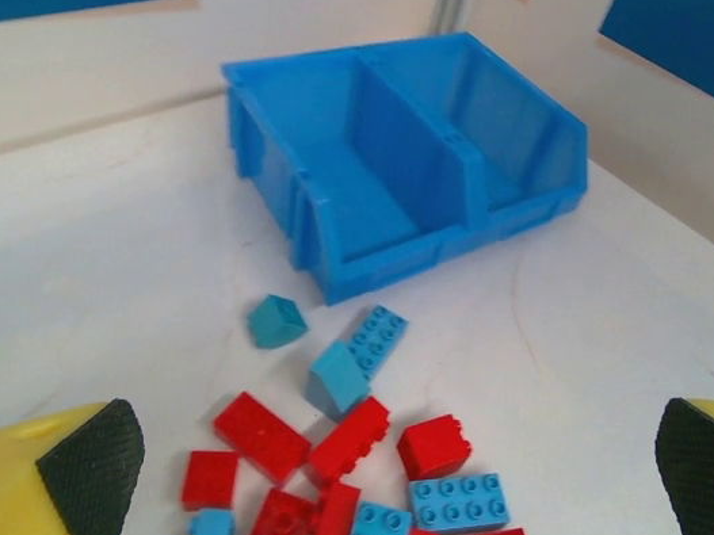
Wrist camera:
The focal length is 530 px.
How long is the red lego located at (x=247, y=425) please, in centimeters? Format: JSON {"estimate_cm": 6.2}
The small teal brick located at (x=455, y=504) from the red lego located at (x=247, y=425), distance, in centimeters? Format: JSON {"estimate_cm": 14.9}
Would you mind estimating how wide the red lego located at (x=247, y=425) is, in centimeters? Format: JSON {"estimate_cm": 3.1}
